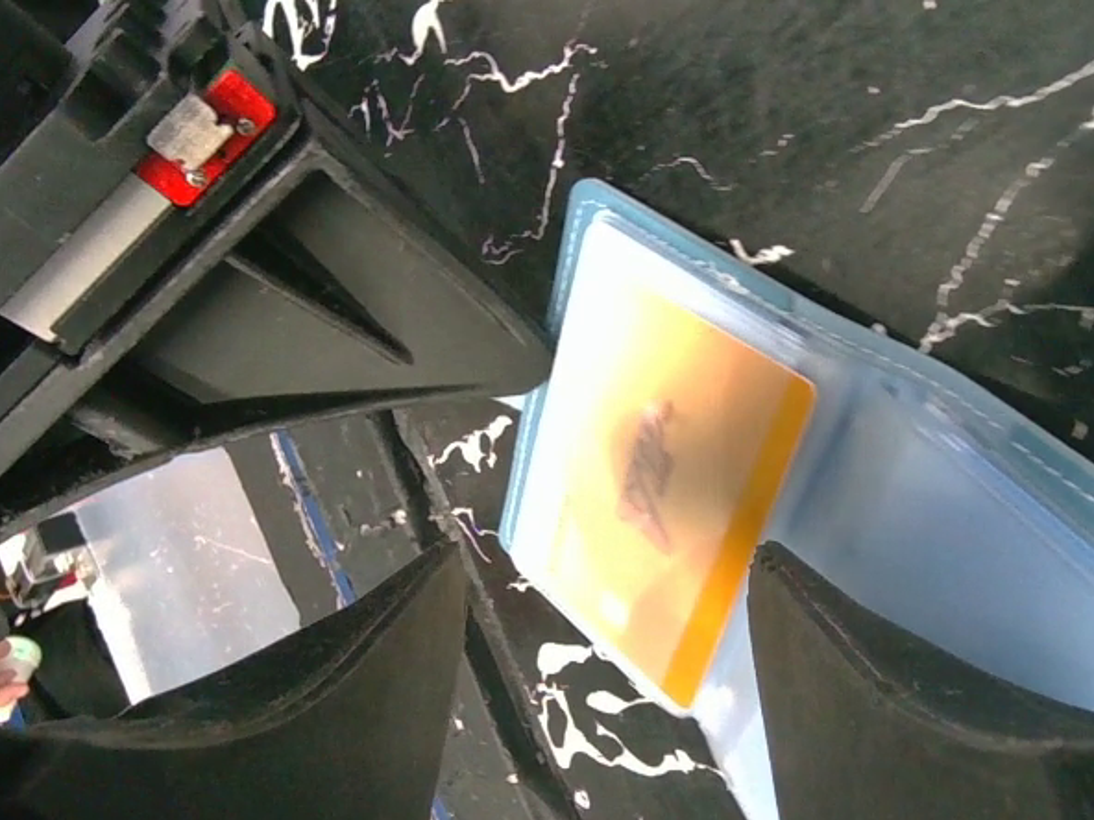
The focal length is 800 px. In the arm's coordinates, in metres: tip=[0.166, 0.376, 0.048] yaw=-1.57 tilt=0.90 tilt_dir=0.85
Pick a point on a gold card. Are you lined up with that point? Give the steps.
Gold card: at (686, 438)
Going straight down, the gripper lands at: (679, 518)
Error right in the image ≈ 0.002 m
Error up in the image ≈ 0.018 m
Image right, in the arm's axes = (cos(yaw), sin(yaw)) = (cos(-1.57), sin(-1.57)) = (0.001, -1.000)
Image up, in the arm's axes = (-sin(yaw), cos(yaw)) = (1.000, 0.001)
Move = error right * image right + error up * image up = 0.002 * (0.001, -1.000) + 0.018 * (1.000, 0.001) = (0.018, -0.002) m
Goal = tip + move = (0.166, 0.376) + (0.018, -0.002) = (0.184, 0.374) m
Length of the move = sqrt(0.018^2 + (-0.002)^2) = 0.018 m
Lined up (within 0.02 m)? 0.018 < 0.02, so yes
